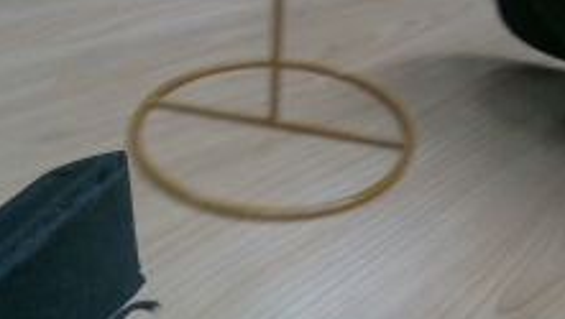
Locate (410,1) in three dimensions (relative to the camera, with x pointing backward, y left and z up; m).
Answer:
(-0.506, -0.119, 0.147)

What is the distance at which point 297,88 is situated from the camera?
0.364 metres

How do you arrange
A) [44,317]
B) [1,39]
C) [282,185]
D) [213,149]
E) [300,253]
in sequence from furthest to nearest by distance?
1. [1,39]
2. [213,149]
3. [282,185]
4. [300,253]
5. [44,317]

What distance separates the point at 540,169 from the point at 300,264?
15.5 centimetres

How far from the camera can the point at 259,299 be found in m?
0.225

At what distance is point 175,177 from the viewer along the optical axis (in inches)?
11.22

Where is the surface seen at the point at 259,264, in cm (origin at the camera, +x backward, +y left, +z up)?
(-24.1, 0.9, -4.5)

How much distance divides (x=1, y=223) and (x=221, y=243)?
0.180 m

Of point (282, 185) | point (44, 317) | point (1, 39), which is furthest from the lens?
point (1, 39)

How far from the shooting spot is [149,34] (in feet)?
1.390

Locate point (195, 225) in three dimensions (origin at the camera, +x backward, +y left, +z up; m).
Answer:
(-0.258, 0.039, -0.030)

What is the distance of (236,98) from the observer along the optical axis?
351 millimetres

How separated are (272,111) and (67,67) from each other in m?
0.151

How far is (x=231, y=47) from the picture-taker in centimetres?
41.0

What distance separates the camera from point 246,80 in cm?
36.9

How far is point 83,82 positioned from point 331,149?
16.6 cm

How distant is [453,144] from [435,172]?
0.032m

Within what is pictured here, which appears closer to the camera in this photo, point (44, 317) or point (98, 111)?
point (44, 317)

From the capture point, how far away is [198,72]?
0.367 m

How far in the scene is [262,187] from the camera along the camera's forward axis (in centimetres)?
28.1

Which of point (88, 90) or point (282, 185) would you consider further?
point (88, 90)

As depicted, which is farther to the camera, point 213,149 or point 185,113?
point 185,113

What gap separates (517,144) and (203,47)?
22.8cm
